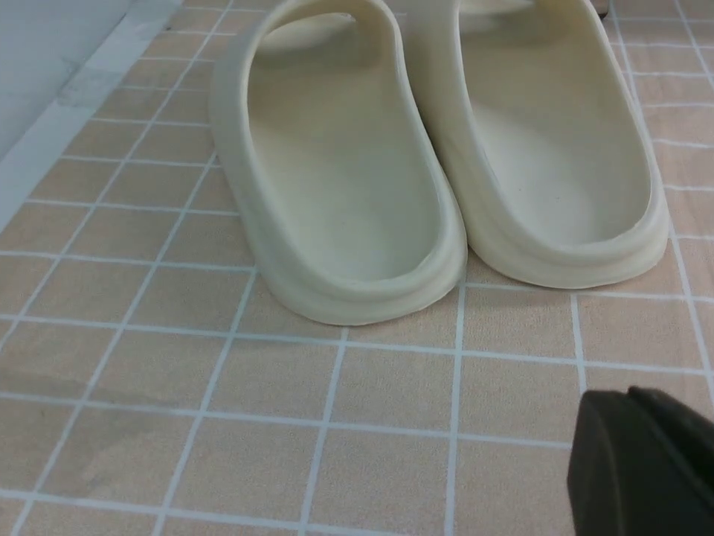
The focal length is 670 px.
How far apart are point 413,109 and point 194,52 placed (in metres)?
0.221

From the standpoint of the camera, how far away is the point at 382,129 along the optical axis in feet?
1.129

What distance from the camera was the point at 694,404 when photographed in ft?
0.826

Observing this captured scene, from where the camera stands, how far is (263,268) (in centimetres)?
29.7

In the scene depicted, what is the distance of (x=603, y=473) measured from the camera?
0.098 meters

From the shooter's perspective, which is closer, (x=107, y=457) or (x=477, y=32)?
(x=107, y=457)

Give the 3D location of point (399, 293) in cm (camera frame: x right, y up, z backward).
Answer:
(1.7, -1.0, -26.9)

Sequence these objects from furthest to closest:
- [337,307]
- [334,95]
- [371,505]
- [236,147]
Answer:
1. [334,95]
2. [236,147]
3. [337,307]
4. [371,505]

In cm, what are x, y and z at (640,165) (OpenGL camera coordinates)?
(13.0, 4.7, -30.8)

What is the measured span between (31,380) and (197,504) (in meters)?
0.096

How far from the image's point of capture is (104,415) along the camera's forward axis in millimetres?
262

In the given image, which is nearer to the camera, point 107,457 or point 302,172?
point 107,457

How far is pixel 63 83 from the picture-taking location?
1.599 ft

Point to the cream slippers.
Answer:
(426, 152)

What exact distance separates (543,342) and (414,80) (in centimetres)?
17.5

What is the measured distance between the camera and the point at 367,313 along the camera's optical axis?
273 mm

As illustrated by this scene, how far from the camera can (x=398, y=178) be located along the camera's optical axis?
0.320 metres

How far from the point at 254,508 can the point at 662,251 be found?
206mm
